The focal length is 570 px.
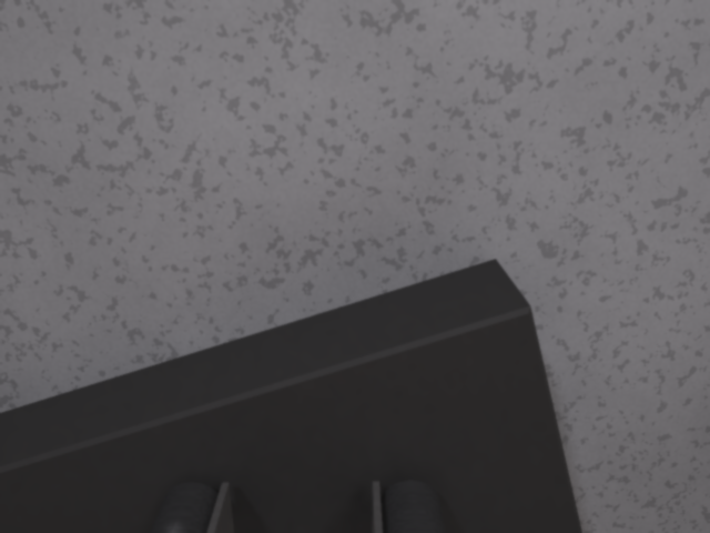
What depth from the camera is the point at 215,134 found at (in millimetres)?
105

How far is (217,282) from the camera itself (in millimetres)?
116

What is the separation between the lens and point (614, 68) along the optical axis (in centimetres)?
10.3

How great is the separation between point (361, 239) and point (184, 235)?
1.36 inches

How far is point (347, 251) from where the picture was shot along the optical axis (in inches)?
4.51

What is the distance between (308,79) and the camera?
0.334 feet

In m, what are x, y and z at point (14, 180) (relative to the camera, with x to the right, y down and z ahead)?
(-0.063, -0.016, 0.106)

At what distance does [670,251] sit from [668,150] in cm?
2.1

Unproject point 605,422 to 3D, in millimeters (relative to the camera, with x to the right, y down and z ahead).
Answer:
(58, 36, 133)

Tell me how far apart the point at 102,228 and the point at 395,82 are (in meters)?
0.062

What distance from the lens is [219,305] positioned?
118 millimetres

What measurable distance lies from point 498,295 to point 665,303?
0.149 feet

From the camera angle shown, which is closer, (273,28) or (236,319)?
(273,28)

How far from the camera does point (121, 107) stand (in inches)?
4.02

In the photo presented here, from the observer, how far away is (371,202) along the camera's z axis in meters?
0.111
